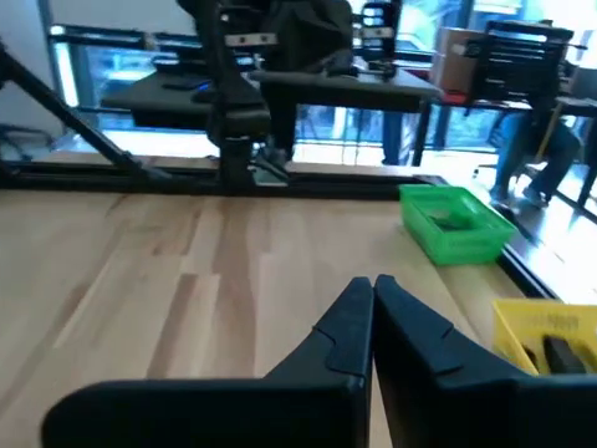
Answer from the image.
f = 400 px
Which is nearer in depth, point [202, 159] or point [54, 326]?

Point [54, 326]

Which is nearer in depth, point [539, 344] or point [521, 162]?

Point [539, 344]

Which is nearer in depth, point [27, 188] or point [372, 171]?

Point [27, 188]

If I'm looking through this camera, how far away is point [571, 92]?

89.9 in

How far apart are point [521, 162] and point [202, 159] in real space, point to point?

98.3 in

